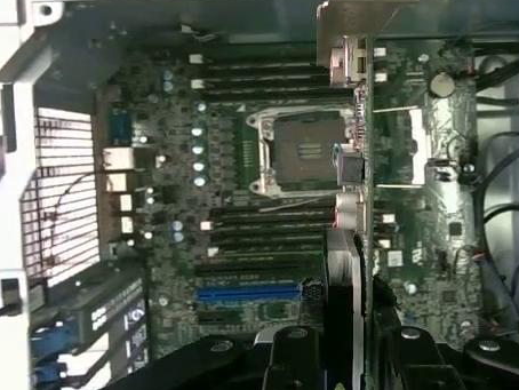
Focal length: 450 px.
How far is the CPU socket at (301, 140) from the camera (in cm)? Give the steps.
Real span ≈ 7.5 cm
Opposite edges: (301, 106), (301, 197)
Span in the image = 197 − 106 = 91 px
Depth = focal length × real span ÷ span in the image = 450 × 7.5 ÷ 91 = 37.1 cm
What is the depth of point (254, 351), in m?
0.101
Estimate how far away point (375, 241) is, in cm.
37.9
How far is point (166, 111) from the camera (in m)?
0.374
